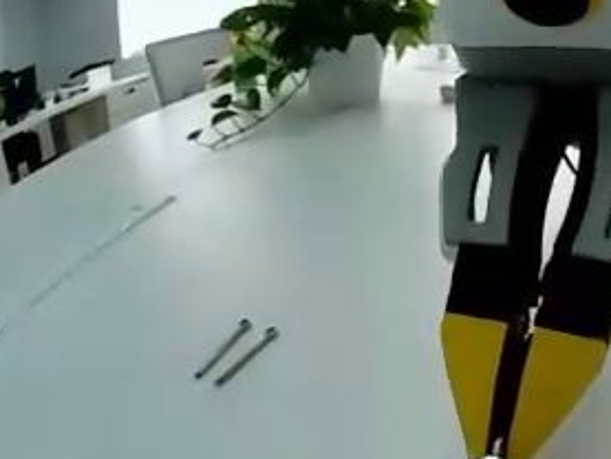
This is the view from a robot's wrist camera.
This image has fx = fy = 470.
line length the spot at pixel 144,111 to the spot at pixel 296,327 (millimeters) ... 3211
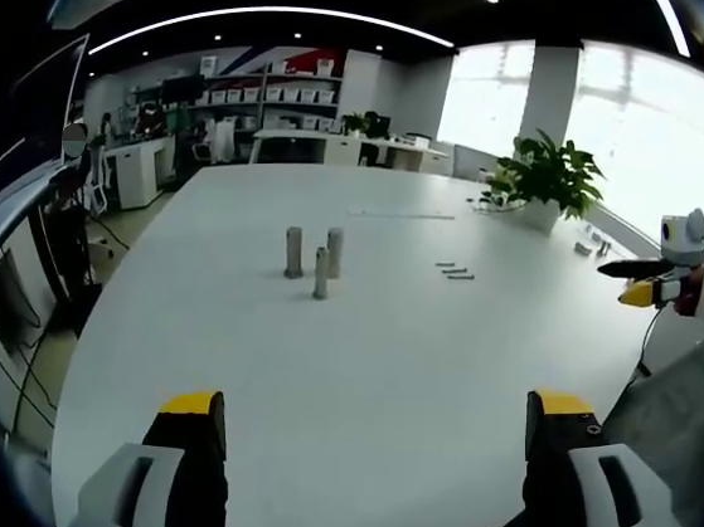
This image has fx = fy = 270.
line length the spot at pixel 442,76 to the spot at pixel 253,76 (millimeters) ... 3527
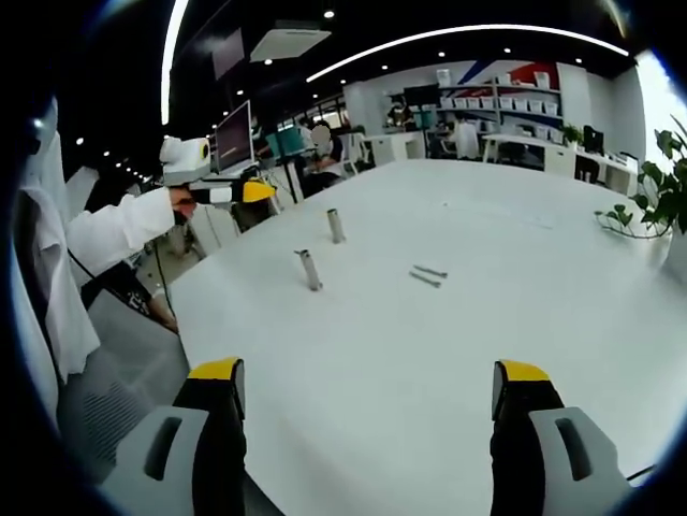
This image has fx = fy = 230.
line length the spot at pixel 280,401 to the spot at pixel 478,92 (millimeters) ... 5828
